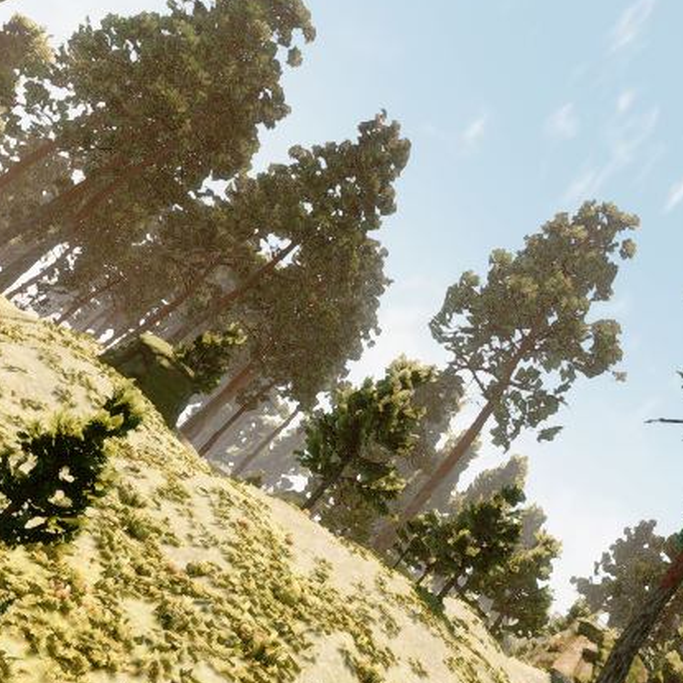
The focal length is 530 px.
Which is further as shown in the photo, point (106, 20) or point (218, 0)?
point (218, 0)

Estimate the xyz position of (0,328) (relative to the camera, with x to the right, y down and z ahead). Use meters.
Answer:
(-13.42, -0.30, 23.19)

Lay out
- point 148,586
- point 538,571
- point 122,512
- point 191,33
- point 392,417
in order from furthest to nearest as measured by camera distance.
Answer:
point 191,33, point 538,571, point 392,417, point 122,512, point 148,586

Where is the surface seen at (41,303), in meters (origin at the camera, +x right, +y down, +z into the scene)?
(-23.84, -2.63, 46.75)

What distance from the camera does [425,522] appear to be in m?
23.8

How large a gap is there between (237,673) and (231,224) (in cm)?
4612

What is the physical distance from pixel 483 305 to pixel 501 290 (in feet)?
9.01

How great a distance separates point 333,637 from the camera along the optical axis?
38.9 ft

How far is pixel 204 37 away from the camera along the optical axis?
1947 inches

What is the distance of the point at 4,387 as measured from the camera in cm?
1595

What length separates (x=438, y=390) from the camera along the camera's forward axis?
228 ft

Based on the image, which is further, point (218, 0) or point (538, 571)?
point (218, 0)

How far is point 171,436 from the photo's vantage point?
2174 centimetres

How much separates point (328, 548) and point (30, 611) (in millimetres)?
11741

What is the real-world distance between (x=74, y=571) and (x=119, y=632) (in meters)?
1.38

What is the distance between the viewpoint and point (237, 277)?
52531 millimetres

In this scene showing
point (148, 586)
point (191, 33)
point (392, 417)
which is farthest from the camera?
point (191, 33)

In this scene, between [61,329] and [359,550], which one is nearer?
[359,550]

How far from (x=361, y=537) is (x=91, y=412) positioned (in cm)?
3271

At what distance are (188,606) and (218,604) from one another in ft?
2.92

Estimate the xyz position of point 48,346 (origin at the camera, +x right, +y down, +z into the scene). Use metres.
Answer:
(-11.76, 0.41, 23.32)

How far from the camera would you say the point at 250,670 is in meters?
9.46

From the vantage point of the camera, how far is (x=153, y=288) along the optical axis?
62991 millimetres
